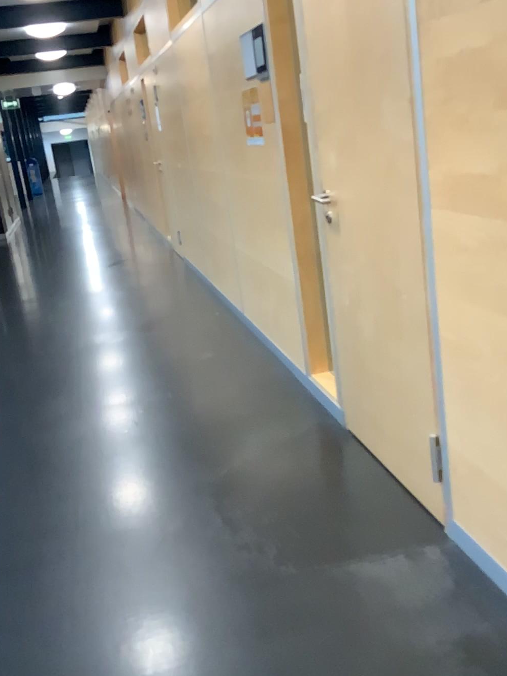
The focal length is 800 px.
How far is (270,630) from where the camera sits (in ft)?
7.34

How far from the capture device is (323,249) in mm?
3446

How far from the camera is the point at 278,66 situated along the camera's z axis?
12.1 feet

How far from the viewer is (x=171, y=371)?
15.4 feet

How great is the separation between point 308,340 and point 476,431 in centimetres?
168

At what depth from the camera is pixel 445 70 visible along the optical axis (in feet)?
6.67

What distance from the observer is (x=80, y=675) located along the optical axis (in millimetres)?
2149

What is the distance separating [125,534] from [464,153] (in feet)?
5.77

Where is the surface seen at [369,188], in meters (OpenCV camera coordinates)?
(0.39, -0.51, 2.69)

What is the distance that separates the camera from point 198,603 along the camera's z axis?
7.90 feet

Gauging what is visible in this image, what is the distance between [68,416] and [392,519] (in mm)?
2036

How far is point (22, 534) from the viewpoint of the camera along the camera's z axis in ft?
9.81

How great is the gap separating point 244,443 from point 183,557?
3.06 feet

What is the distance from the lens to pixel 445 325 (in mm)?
2348

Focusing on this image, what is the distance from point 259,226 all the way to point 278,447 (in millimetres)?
1454

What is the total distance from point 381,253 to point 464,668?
1333 millimetres

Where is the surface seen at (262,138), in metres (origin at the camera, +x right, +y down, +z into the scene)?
(0.05, -1.02, 4.08)

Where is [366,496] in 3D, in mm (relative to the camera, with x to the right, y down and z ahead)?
(408, 576, 2915)
